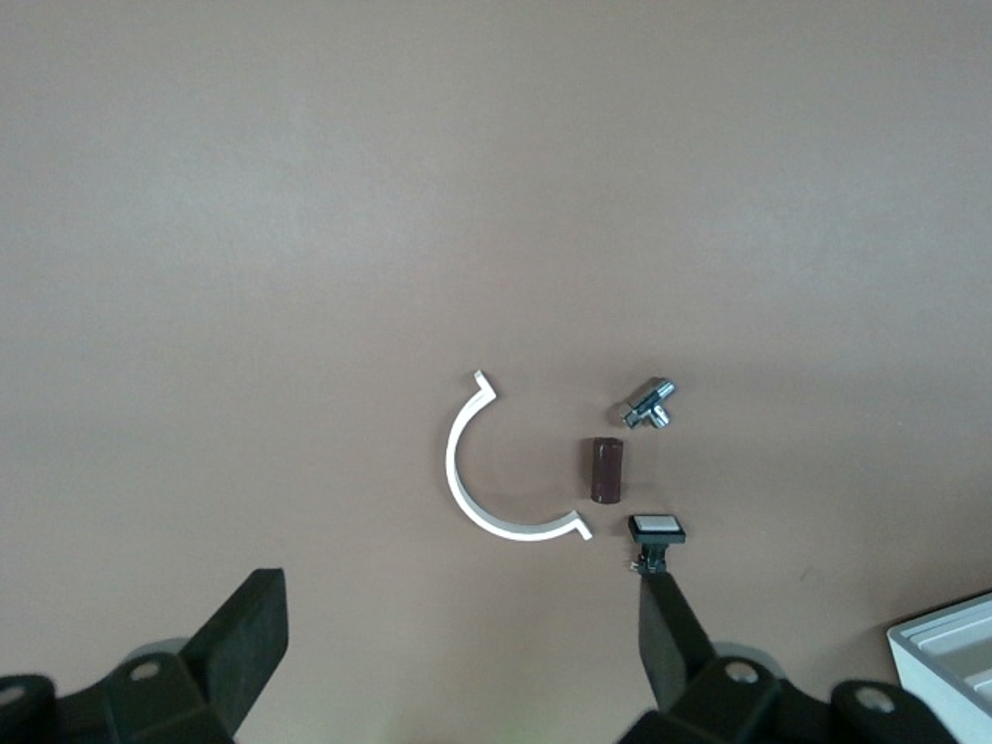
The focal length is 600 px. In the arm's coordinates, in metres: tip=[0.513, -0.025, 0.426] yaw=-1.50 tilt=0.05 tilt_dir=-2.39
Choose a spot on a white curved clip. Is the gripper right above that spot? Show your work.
White curved clip: at (529, 533)
Spot straight below the gripper: (477, 386)
Offset right in the image ≈ 0.049 m
Offset up in the image ≈ -0.146 m
Image right, in the arm's axes = (cos(yaw), sin(yaw)) = (cos(-1.50), sin(-1.50)) = (0.071, -0.997)
Image up, in the arm's axes = (-sin(yaw), cos(yaw)) = (0.997, 0.071)
Move = offset right * image right + offset up * image up = 0.049 * (0.071, -0.997) + (-0.146) * (0.997, 0.071) = (-0.142, -0.059) m
Goal = tip + move = (0.513, -0.025) + (-0.142, -0.059) = (0.371, -0.084) m
Distance to move = sqrt((-0.142)^2 + (-0.059)^2) = 0.154 m
Lined up (within 0.02 m)? 0.154 >= 0.02, so no
